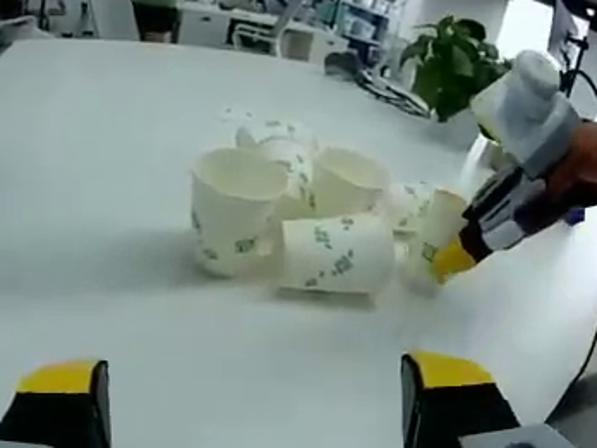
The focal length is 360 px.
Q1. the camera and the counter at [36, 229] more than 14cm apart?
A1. yes

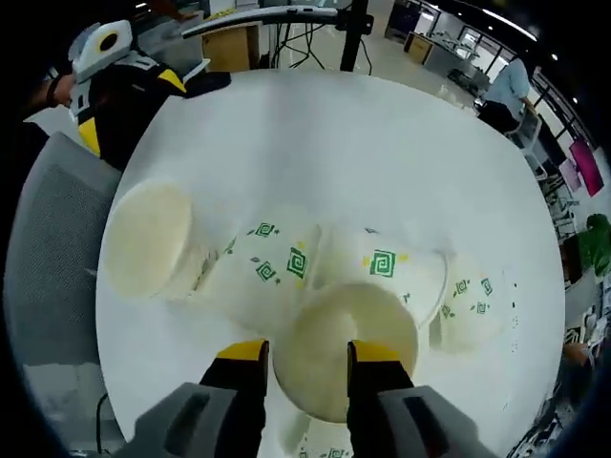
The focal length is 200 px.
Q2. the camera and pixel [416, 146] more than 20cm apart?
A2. yes

